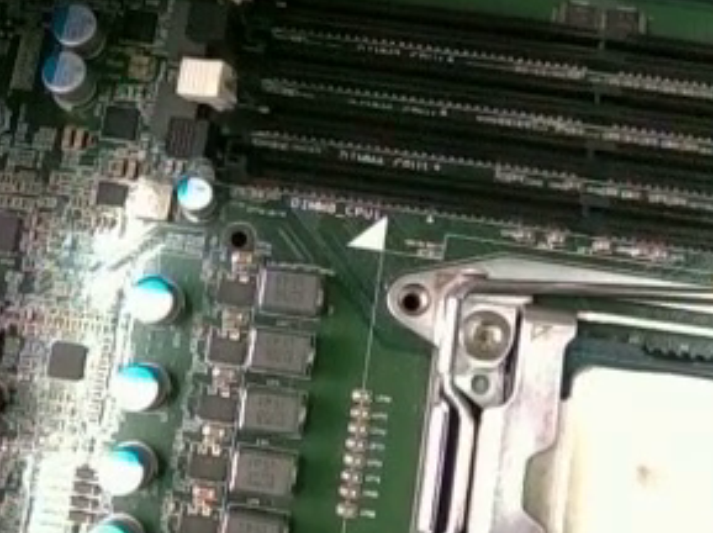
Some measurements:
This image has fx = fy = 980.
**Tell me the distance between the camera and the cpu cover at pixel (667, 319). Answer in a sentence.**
The depth of the cpu cover at pixel (667, 319) is 6.8 inches.

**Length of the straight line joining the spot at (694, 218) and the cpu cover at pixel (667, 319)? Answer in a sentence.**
The direct distance between the spot at (694, 218) and the cpu cover at pixel (667, 319) works out to 0.7 inches.

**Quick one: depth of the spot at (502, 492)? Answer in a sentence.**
Seen from the camera, the spot at (502, 492) lies at a depth of 6.5 inches.

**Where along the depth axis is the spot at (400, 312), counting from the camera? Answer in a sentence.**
The camera is separated from the spot at (400, 312) by 6.8 inches.

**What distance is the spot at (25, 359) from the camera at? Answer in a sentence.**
From where the picture was taken, the spot at (25, 359) is about 6.8 inches away.

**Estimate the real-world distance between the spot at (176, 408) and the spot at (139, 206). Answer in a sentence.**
Measured in 3D, the distance from the spot at (176, 408) to the spot at (139, 206) is 1.4 inches.

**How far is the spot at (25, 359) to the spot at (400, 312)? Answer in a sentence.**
The distance from the spot at (25, 359) to the spot at (400, 312) is 2.6 inches.

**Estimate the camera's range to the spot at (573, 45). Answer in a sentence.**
The camera sees the spot at (573, 45) at a depth of 7.0 inches.

